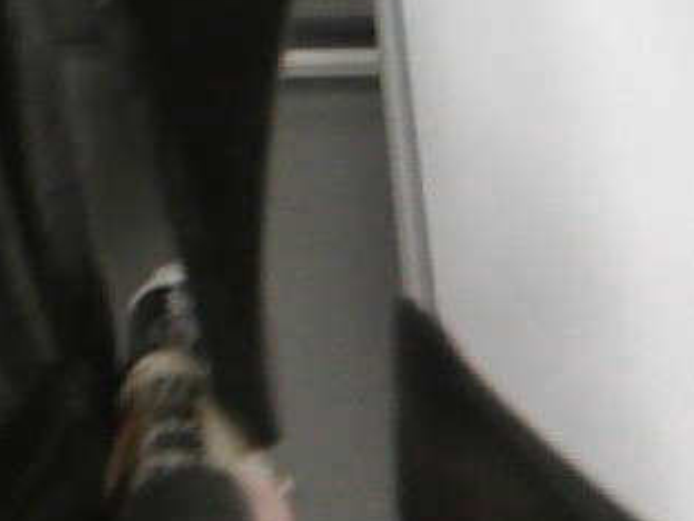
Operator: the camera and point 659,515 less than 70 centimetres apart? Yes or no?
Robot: yes
